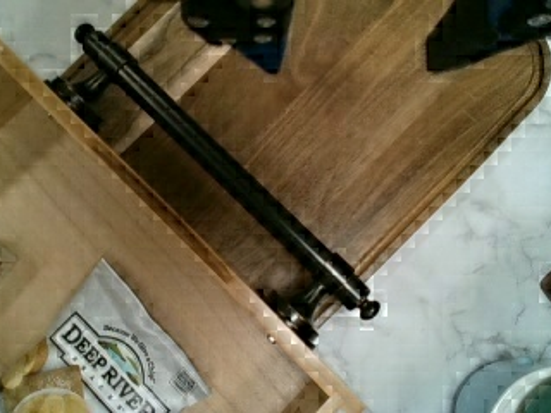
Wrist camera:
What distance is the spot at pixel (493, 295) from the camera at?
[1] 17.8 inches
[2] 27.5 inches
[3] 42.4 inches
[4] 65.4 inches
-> [1]
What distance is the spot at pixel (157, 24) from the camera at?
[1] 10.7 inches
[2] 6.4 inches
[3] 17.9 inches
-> [3]
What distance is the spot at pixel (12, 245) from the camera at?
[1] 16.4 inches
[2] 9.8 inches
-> [1]
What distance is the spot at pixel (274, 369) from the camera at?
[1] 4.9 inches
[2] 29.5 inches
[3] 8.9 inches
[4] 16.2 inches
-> [4]
